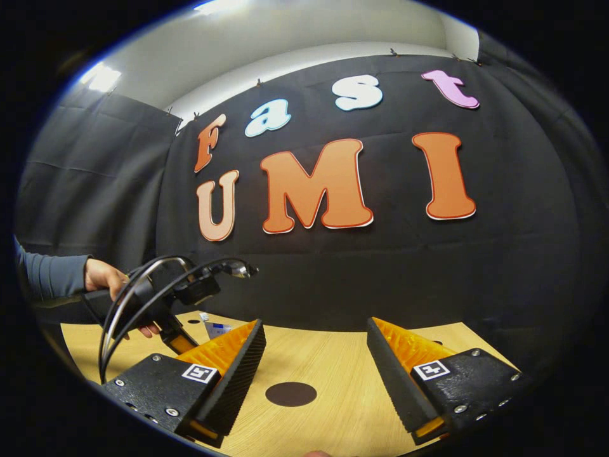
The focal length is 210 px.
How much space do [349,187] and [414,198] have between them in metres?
0.186

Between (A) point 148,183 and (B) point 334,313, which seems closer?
(B) point 334,313

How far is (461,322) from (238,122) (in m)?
1.258

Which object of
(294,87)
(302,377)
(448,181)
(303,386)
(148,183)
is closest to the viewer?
(303,386)

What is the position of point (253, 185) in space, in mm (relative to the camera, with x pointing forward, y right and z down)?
(714, -188, -182)

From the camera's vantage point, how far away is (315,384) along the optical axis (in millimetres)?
279

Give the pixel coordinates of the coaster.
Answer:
(291, 393)

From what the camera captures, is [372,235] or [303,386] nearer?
[303,386]

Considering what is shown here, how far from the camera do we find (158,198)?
1004mm

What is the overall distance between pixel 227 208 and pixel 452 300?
86.6cm

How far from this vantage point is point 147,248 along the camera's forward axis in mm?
922

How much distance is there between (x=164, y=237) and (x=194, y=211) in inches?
12.68

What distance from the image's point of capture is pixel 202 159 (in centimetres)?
90.6

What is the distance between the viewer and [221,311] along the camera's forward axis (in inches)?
30.46

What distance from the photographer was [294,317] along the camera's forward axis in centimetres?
61.8

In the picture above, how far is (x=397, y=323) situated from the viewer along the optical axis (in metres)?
0.481

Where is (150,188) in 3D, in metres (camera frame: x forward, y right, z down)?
(0.945, -0.946, -0.287)

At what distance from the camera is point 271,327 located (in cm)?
64.6
